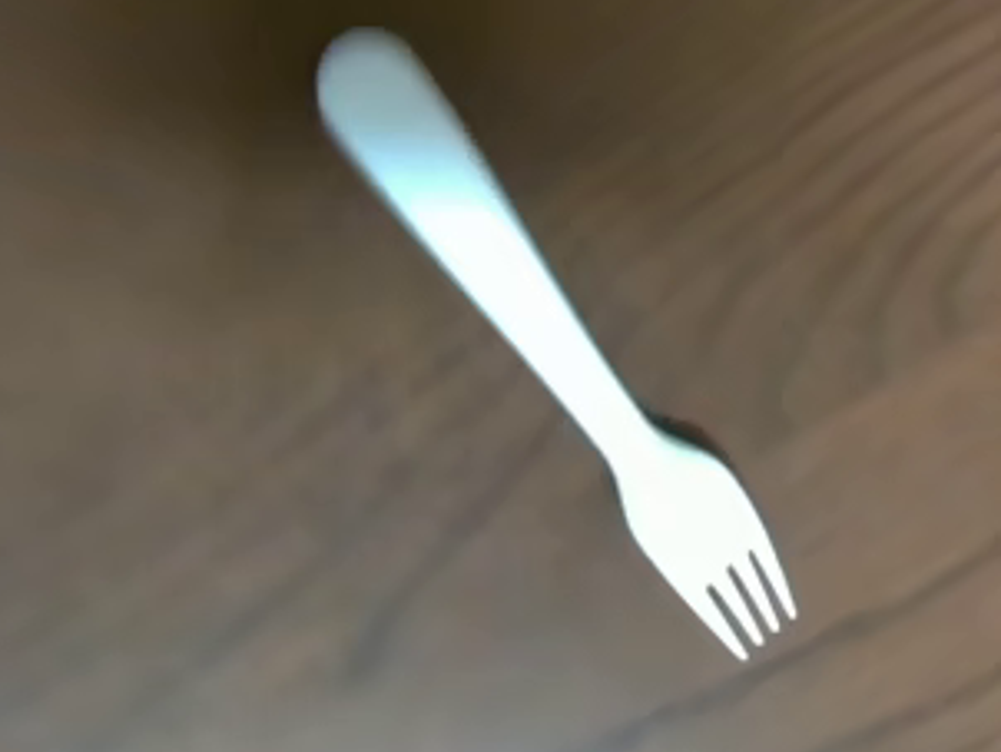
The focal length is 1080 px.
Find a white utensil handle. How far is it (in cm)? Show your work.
Pixel: (389, 117)
Endpoints: (335, 45), (637, 448)
Size in pixels = √((637 - 335)² + (448 - 45)²) = 504 px
Physical size ≈ 10.9 cm
Distance = focal length · physical size / size in pixels = 1080 · 10.9 / 504 = 23.4 cm
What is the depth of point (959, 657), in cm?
26.5
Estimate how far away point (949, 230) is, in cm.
25.9
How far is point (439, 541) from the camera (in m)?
0.238
